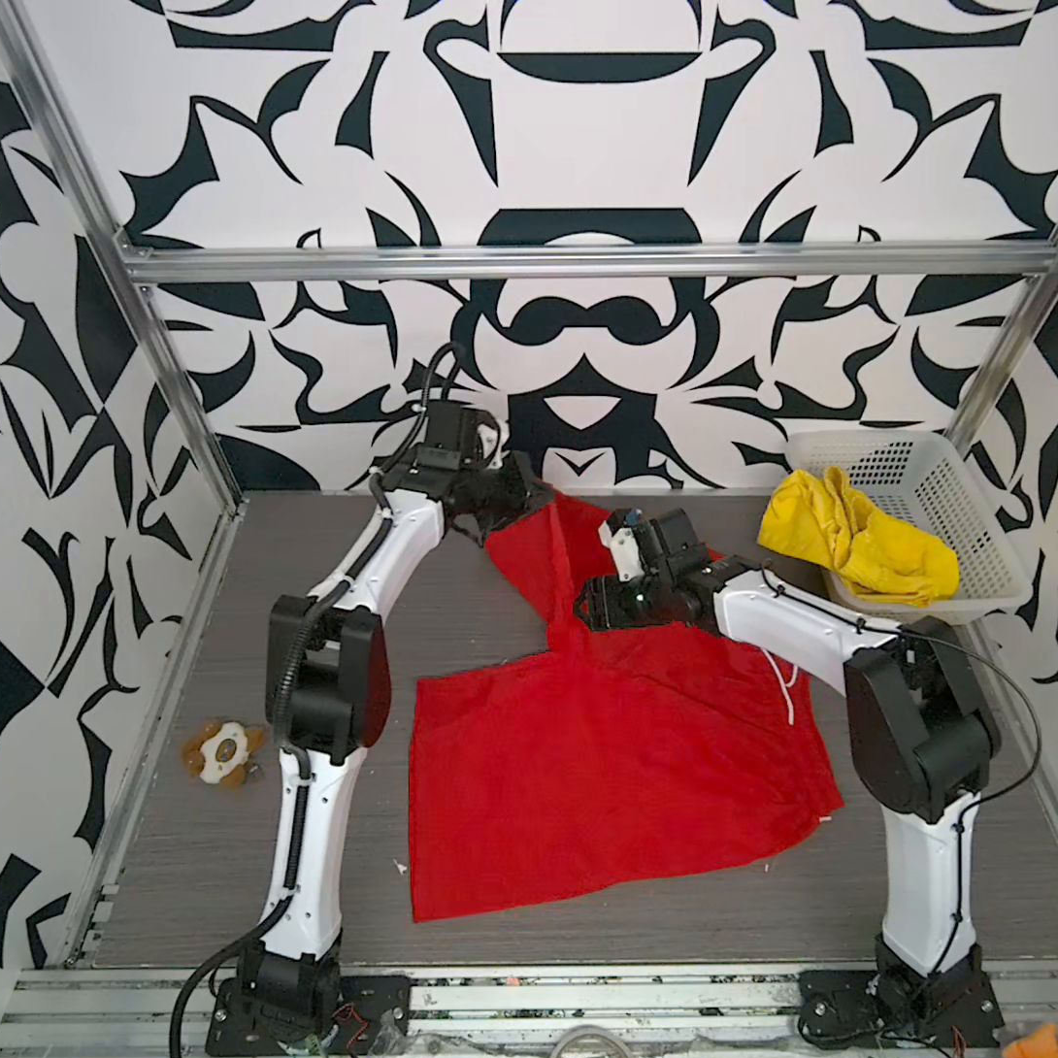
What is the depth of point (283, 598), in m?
0.622
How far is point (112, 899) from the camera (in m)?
0.850
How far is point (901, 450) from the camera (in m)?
1.205
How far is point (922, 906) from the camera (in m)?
0.613
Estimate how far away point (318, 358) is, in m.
1.091
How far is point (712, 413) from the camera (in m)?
1.178
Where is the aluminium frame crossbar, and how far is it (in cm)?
(961, 253), 113.0 cm
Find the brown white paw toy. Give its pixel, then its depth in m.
(224, 753), 0.905 m
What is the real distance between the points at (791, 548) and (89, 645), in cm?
94.8
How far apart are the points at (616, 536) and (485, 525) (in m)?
0.171
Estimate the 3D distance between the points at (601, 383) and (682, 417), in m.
0.149
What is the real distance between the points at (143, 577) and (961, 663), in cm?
99.0
